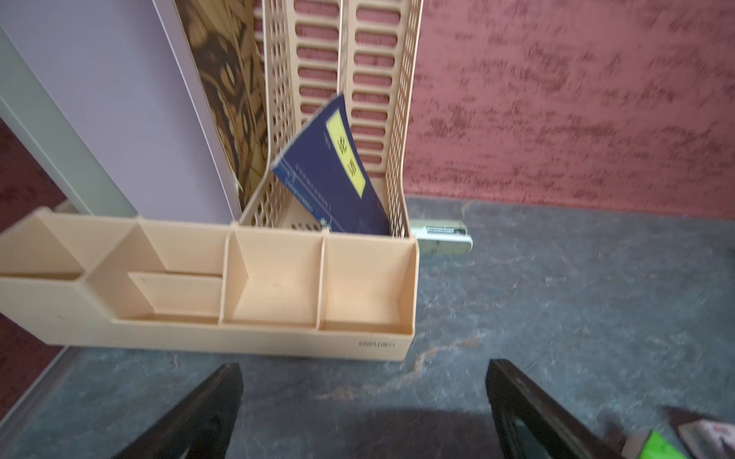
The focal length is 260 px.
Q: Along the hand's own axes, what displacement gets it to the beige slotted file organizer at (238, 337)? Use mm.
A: left: 105 / down: 86 / forward: 91
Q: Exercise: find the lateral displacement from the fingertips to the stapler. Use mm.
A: right: 102
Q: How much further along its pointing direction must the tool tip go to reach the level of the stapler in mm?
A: 238
